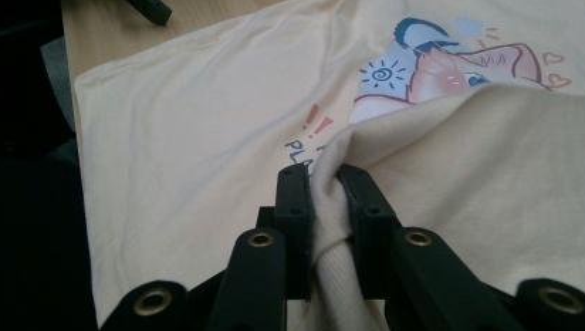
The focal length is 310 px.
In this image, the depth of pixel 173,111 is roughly 224 mm.
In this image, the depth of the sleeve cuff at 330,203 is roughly 94 mm.
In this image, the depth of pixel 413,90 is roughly 213 mm.
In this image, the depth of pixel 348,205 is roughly 93 mm.
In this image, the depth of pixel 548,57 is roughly 229 mm.
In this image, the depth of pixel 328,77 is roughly 223 mm.
